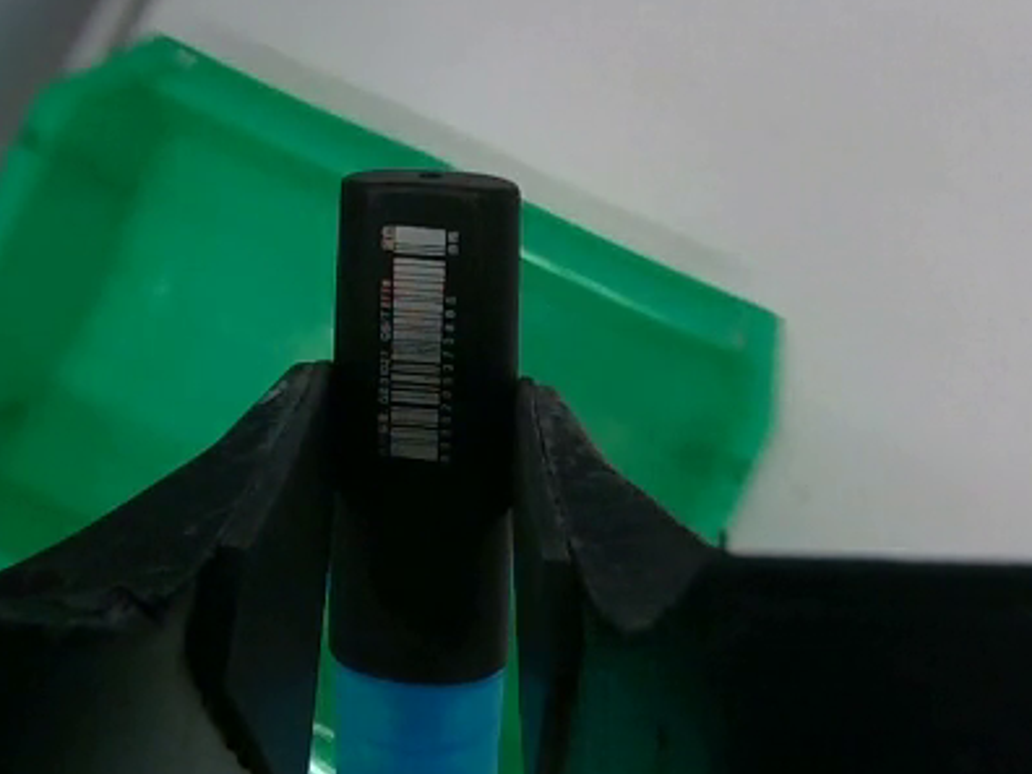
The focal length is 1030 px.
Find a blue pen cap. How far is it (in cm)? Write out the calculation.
Position in the image: (418, 746)
Edges: (337, 751), (496, 761)
Apparent size = √((496 − 337)² + (761 − 751)²) = 159 px
True size ≈ 2.1 cm
Depth = focal length × true size / apparent size = 1030 × 2.1 / 159 = 13.6 cm
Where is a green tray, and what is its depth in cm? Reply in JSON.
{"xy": [139, 277], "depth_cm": 37.9}
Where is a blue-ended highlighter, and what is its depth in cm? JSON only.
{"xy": [428, 238], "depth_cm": 13.0}
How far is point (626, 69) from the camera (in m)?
0.389
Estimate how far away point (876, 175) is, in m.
0.379
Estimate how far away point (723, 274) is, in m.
0.377
